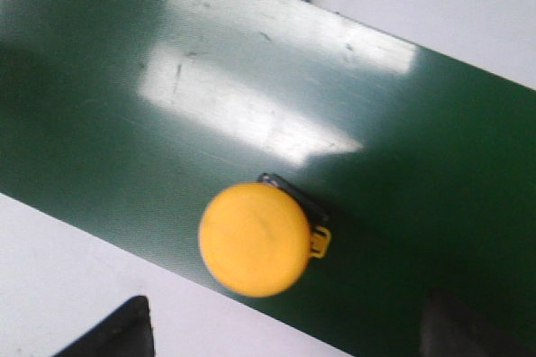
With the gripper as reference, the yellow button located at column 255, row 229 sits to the left.
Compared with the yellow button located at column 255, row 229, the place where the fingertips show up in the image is lower.
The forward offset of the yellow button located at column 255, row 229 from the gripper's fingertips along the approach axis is 4.6 cm.
